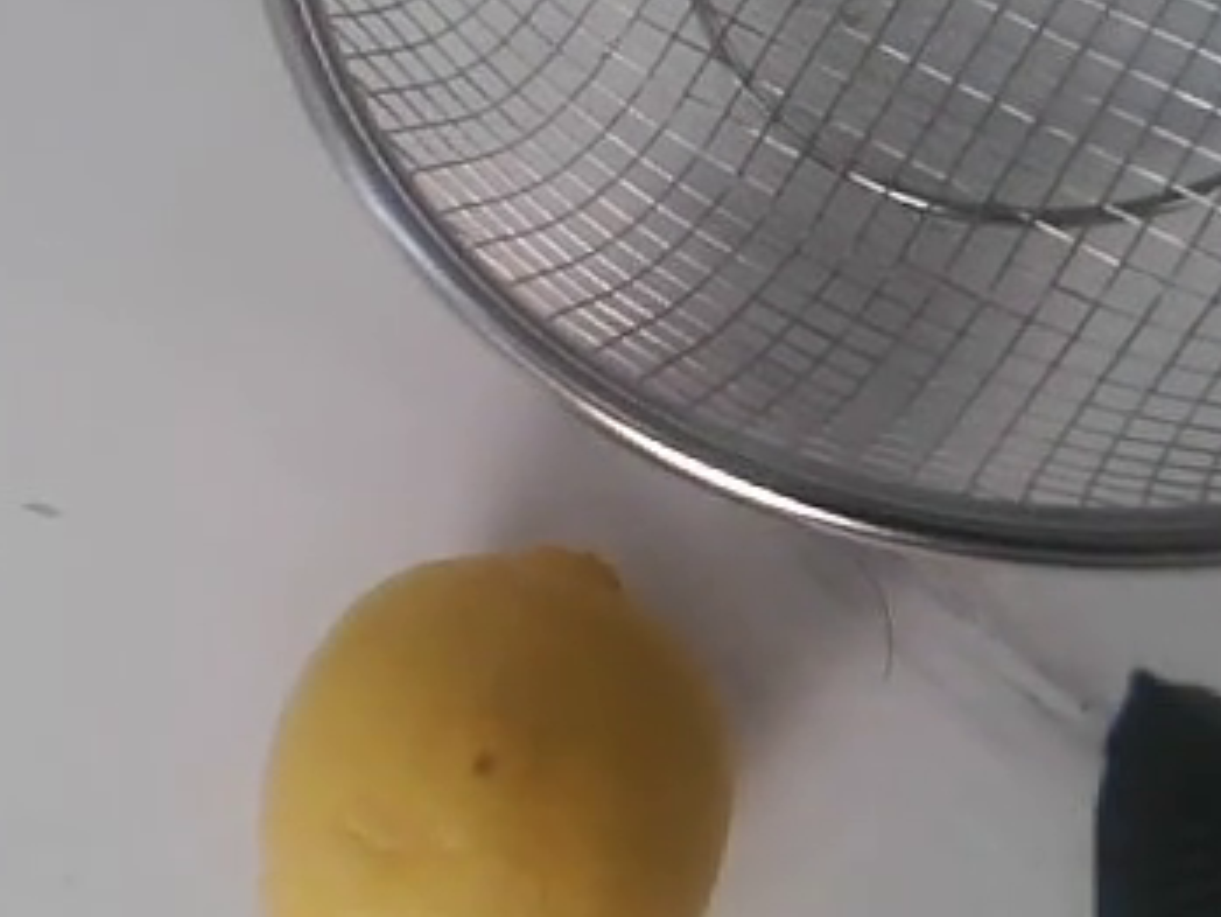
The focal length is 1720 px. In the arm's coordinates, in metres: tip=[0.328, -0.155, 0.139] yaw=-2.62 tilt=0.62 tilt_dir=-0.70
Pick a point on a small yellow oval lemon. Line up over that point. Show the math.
Small yellow oval lemon: pixel (498, 827)
Where the gripper would land: (632, 781)
Offset right in the image ≈ -0.014 m
Offset up in the image ≈ -0.005 m
Image right, in the arm's axes = (cos(yaw), sin(yaw)) = (cos(-2.62), sin(-2.62)) = (-0.867, -0.498)
Image up, in the arm's axes = (-sin(yaw), cos(yaw)) = (0.498, -0.867)
Move = offset right × image right + offset up × image up = -0.014 × (-0.867, -0.498) + (-0.005) × (0.498, -0.867) = (0.010, 0.011) m
Target = tip + move = (0.328, -0.155) + (0.010, 0.011) = (0.338, -0.144) m
Length of the move = √(0.010² + 0.011²) = 0.015 m
Already lined up (within 0.02 m)? 0.015 < 0.02, so yes
